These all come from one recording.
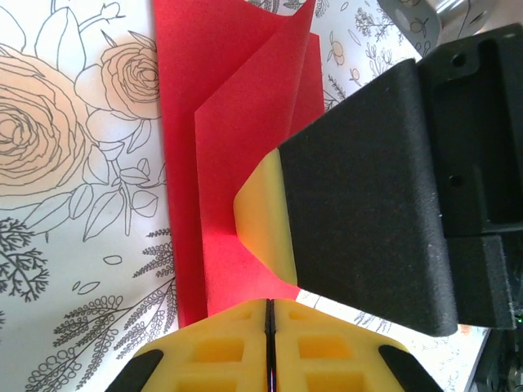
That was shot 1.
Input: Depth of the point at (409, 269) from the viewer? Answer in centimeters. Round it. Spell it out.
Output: Seven centimetres
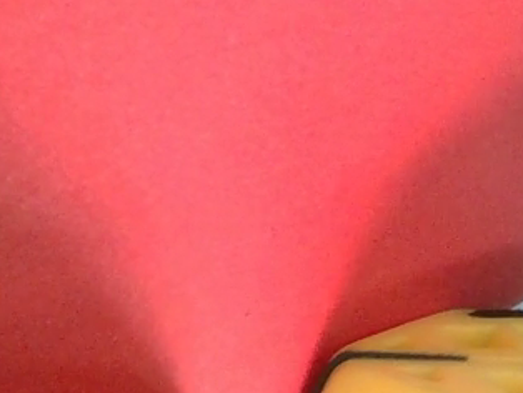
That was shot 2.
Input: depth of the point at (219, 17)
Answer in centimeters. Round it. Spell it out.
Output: Eight centimetres
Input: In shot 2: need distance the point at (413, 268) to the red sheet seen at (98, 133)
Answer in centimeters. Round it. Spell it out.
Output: Seven centimetres
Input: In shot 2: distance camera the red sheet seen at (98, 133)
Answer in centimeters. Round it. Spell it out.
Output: Seven centimetres
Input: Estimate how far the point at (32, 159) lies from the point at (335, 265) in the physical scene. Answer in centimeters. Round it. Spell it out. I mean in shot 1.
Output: Nine centimetres
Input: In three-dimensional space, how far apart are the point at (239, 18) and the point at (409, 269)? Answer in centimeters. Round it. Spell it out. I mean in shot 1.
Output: Twelve centimetres
